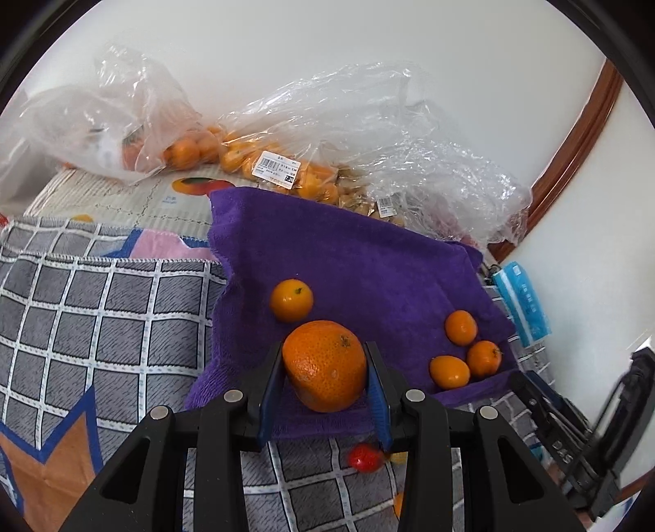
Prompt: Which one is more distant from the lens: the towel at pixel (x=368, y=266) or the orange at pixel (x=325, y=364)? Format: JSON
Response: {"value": "towel"}

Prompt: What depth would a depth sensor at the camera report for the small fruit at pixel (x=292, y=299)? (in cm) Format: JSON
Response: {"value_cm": 16.9}

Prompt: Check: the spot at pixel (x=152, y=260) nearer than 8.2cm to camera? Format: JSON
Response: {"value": false}

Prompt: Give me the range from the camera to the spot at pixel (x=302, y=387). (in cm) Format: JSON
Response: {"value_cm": 9.5}

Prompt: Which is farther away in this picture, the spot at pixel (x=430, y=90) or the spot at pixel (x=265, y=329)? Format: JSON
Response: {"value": "spot at pixel (x=430, y=90)"}

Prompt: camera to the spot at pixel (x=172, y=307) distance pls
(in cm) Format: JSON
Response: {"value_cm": 15.3}

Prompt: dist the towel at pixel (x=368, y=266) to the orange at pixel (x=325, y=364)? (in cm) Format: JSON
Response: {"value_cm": 19.2}

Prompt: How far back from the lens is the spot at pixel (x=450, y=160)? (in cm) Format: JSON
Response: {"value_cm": 27.6}

